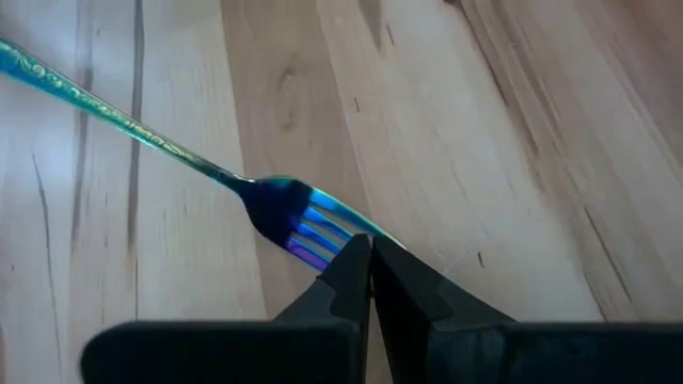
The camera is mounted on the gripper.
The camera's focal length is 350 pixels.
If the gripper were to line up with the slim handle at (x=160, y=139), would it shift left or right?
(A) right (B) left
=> (B)
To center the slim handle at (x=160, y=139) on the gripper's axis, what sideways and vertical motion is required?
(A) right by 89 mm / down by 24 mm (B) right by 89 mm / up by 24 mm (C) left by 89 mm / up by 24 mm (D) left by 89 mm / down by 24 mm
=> (C)
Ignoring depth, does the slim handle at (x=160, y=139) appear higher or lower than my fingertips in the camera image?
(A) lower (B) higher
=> (B)
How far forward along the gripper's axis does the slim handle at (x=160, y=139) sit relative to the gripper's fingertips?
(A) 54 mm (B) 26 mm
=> (A)
